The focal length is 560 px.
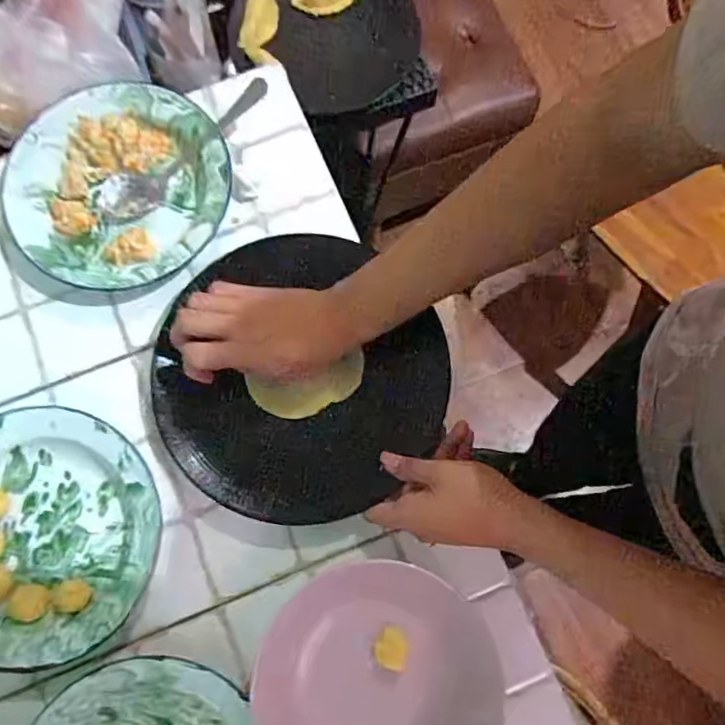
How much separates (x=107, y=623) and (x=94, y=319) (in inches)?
11.13

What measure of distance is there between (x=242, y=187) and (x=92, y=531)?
13.96 inches

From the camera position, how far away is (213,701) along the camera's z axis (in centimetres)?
44.0

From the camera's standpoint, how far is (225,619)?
47.8 centimetres

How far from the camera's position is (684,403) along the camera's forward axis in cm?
45.2

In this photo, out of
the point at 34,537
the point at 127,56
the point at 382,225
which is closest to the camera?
the point at 34,537

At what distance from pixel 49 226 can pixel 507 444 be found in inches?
45.39

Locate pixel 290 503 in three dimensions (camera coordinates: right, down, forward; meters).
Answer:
(-0.063, 0.125, 0.485)

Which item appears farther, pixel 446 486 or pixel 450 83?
pixel 450 83

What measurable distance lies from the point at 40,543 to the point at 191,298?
0.258 meters

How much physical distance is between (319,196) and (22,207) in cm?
28.7

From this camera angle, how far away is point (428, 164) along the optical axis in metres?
1.190

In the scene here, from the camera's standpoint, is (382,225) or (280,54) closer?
(280,54)

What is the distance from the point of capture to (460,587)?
48.1cm

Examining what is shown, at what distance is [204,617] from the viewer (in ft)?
1.572

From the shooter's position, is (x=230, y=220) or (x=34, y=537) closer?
(x=34, y=537)

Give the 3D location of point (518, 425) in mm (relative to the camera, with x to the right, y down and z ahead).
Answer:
(404, 164, 1436)

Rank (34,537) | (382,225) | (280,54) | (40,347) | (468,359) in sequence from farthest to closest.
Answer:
1. (468,359)
2. (382,225)
3. (280,54)
4. (40,347)
5. (34,537)

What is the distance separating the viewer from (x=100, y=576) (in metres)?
0.487

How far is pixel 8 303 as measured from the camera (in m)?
0.559

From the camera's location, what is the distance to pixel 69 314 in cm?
55.7

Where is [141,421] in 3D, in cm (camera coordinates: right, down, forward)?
(-20.4, 5.5, 52.0)

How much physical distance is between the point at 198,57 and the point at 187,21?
4.4cm
